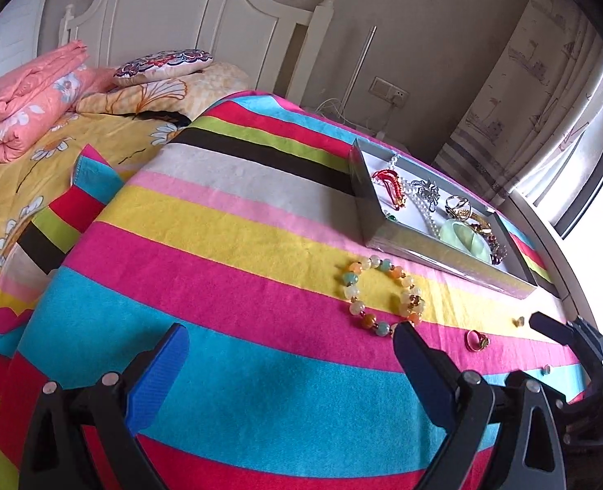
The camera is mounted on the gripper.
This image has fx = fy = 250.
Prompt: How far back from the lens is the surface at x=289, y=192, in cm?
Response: about 21.8cm

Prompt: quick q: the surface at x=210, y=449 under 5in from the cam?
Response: yes

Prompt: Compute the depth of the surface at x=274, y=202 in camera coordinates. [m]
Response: about 0.202m

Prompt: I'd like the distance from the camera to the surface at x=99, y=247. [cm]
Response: about 12.2cm

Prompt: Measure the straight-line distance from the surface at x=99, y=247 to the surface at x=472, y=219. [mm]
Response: about 453mm

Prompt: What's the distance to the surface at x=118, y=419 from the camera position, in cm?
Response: about 4.2cm

